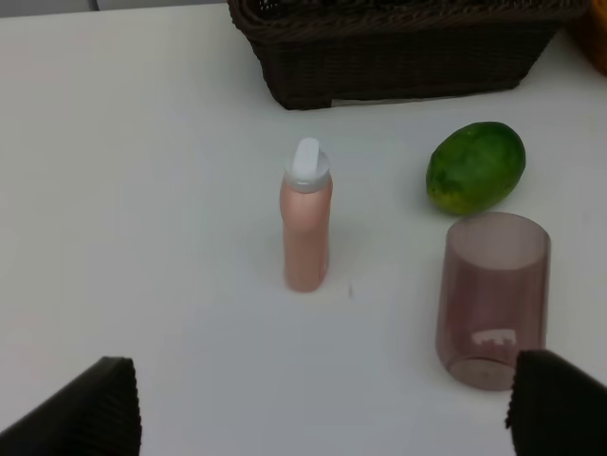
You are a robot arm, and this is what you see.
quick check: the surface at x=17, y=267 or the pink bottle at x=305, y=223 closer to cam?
The pink bottle at x=305, y=223 is in front.
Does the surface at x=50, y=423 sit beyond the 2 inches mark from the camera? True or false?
True
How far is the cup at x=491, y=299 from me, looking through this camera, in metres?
Looks like 0.336 metres.
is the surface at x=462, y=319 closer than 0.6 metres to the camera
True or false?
True
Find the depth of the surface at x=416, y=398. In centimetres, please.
Somewhere near 36.1 centimetres.
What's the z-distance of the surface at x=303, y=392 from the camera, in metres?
Its depth is about 0.365 metres.
